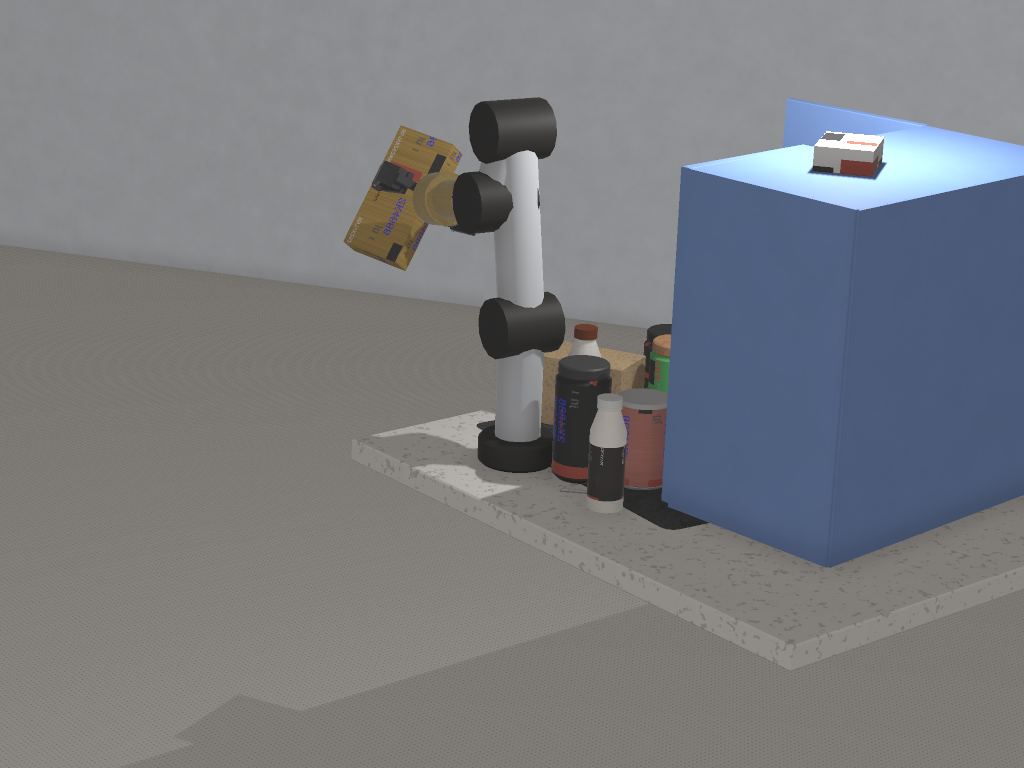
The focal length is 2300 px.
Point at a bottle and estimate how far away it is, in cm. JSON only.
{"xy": [607, 456], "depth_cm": 271.7}
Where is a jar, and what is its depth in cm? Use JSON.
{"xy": [576, 413], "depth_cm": 279.9}
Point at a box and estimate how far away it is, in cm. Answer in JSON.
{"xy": [395, 213], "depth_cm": 306.6}
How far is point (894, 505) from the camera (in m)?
2.659
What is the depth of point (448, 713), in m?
3.643
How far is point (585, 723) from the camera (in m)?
3.627
